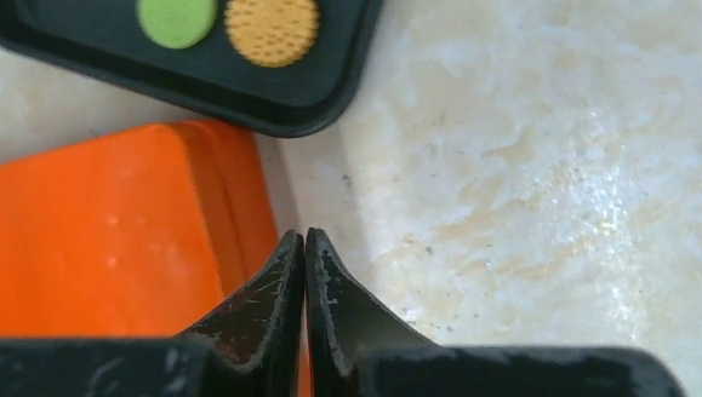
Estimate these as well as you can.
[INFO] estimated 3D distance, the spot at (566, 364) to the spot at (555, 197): 24.2 cm
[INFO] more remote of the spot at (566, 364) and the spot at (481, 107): the spot at (481, 107)
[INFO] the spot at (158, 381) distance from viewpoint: 3.2 cm
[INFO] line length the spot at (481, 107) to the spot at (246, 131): 12.2 cm
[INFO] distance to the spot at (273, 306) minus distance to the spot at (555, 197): -17.0 cm
